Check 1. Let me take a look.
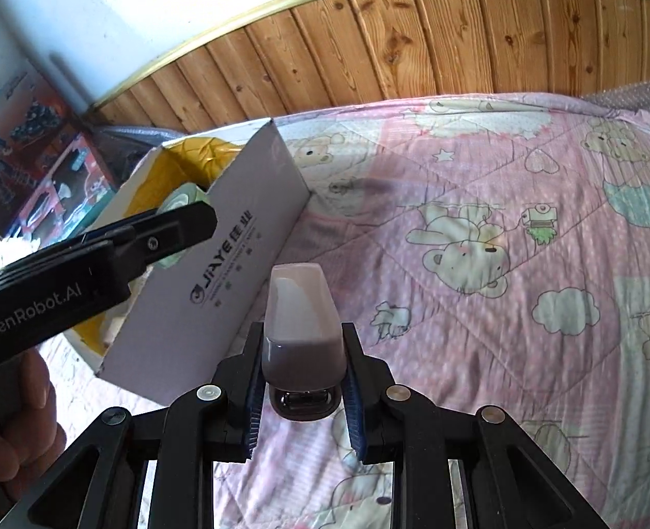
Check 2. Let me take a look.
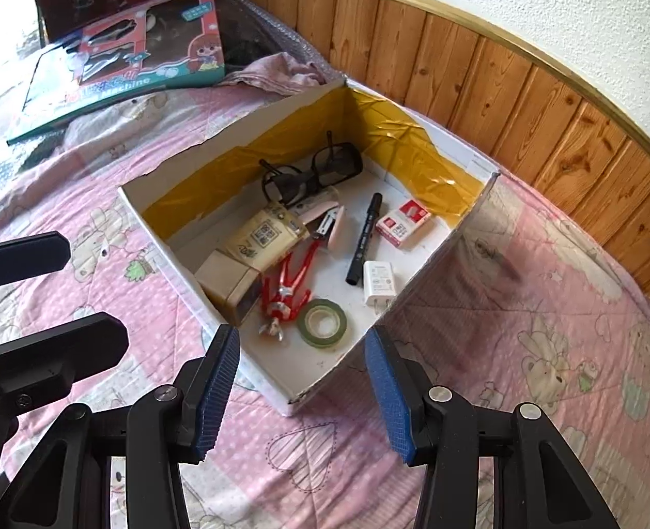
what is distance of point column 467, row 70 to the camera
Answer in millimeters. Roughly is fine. Roughly 404 millimeters
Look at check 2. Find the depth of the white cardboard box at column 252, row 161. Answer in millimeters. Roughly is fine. Roughly 342 millimeters
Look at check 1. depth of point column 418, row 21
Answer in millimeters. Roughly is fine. Roughly 334 millimeters
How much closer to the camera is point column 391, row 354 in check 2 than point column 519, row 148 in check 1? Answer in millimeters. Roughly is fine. 233 millimeters
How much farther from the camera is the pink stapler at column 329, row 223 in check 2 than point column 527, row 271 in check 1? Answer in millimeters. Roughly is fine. 109 millimeters
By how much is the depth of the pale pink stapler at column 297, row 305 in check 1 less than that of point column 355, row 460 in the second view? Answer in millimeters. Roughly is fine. 146 millimeters
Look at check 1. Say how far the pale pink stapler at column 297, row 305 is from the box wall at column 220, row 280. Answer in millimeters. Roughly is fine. Roughly 205 millimeters
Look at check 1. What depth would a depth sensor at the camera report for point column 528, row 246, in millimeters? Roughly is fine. Roughly 259 millimeters
